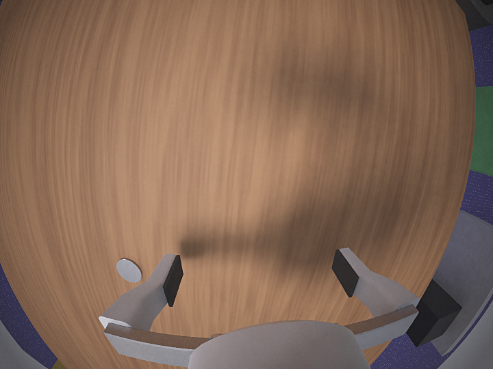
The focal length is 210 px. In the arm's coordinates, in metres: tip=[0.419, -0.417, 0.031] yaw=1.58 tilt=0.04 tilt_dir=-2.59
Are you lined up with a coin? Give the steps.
Coin: pixel (129, 270)
Where the gripper would land: (258, 253)
Gap right in the image ~ -0.087 m
Gap up in the image ~ -0.017 m
Image right, in the arm's axes = (cos(yaw), sin(yaw)) = (cos(1.58), sin(1.58)) = (-0.009, 1.000)
Image up, in the arm's axes = (-sin(yaw), cos(yaw)) = (-1.000, -0.009)
Move = gap right * image right + gap up * image up = -0.087 * (-0.009, 1.000) + (-0.017) * (-1.000, -0.009) = (0.018, -0.087) m
New position = tip + move = (0.419, -0.417) + (0.018, -0.087) = (0.437, -0.504) m
Distance to move = sqrt(0.018**2 + (-0.087)**2) = 0.089 m
Lined up (within 0.02 m)? 0.089 >= 0.02, so no
